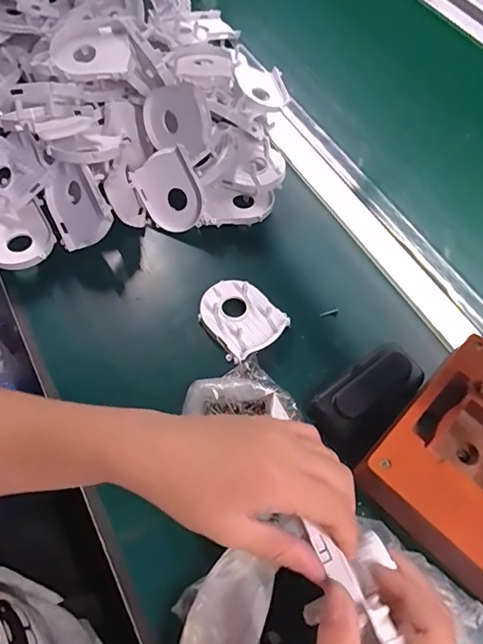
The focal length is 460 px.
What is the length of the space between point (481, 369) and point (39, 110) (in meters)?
0.473

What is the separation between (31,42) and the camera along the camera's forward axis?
0.550 metres

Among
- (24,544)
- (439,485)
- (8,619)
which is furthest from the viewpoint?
(24,544)

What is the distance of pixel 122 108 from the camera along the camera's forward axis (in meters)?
0.481

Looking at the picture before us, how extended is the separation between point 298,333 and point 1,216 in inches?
12.50

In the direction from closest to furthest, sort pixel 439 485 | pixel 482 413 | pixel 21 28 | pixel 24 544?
1. pixel 439 485
2. pixel 482 413
3. pixel 24 544
4. pixel 21 28

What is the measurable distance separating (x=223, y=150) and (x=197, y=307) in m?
0.174

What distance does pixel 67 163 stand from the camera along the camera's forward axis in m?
0.422

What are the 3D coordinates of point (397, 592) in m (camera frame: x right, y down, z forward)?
(0.075, 0.130, 0.222)

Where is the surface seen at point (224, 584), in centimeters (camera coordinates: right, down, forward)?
(-1.1, 17.1, 30.1)

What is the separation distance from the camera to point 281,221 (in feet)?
1.685

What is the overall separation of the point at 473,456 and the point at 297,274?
233mm

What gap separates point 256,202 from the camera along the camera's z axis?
494 millimetres

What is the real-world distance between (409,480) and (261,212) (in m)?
0.294

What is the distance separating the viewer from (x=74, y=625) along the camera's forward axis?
13.98 inches

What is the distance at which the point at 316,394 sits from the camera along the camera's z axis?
1.313 ft

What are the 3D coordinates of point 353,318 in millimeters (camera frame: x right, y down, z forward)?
(110, -4, 452)

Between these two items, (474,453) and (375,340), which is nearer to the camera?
(474,453)

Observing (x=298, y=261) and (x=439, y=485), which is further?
(x=298, y=261)

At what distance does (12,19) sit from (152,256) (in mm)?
338

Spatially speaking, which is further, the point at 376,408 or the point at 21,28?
the point at 21,28

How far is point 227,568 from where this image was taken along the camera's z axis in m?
0.307

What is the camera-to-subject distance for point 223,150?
48.8 centimetres
